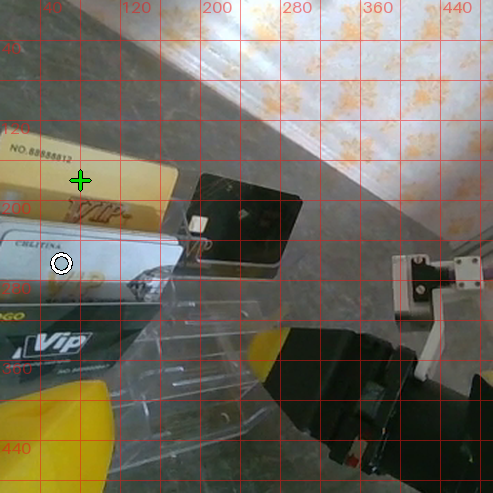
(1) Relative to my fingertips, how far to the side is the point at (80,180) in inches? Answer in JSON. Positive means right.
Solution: {"right_in": -4}
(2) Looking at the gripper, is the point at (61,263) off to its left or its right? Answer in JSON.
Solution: {"value": "left"}
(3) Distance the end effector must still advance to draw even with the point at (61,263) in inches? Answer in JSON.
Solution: {"value_in": 4}
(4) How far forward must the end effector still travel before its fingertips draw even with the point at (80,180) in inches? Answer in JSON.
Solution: {"value_in": 5}
